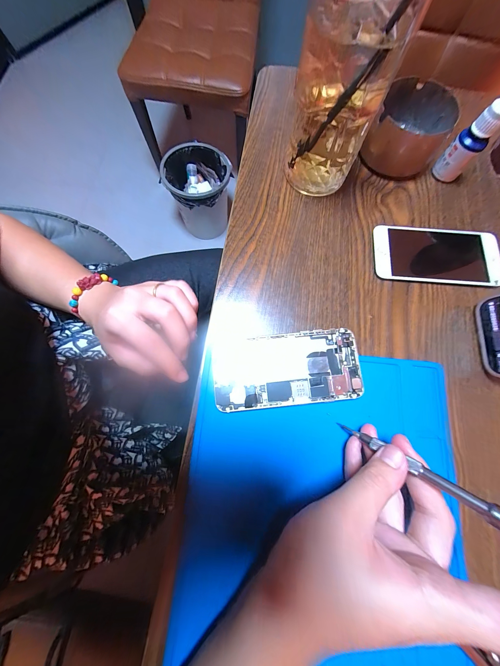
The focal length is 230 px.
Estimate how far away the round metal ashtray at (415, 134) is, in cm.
26.8
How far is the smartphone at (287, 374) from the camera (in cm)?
22.0
